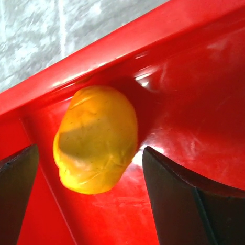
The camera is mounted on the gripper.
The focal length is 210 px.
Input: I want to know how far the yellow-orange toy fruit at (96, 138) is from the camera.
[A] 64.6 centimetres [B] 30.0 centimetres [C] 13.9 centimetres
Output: C
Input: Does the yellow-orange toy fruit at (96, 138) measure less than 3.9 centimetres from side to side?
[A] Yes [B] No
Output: B
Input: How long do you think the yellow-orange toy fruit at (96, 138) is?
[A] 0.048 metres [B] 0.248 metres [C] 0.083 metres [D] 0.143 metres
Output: C
